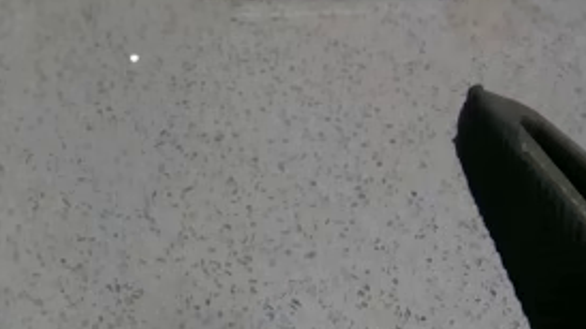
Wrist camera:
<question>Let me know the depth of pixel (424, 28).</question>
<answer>18.1 in</answer>
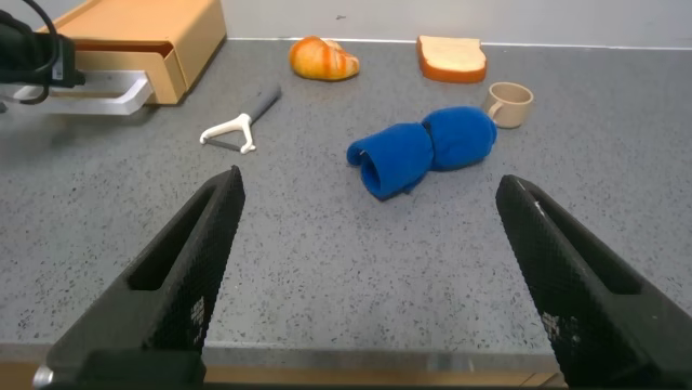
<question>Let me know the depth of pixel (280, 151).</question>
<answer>16.1 in</answer>
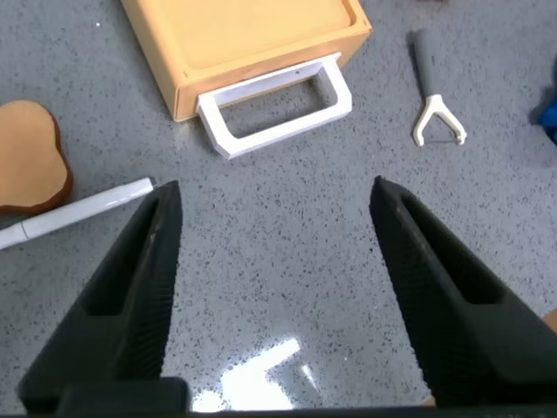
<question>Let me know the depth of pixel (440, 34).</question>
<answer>19.2 in</answer>
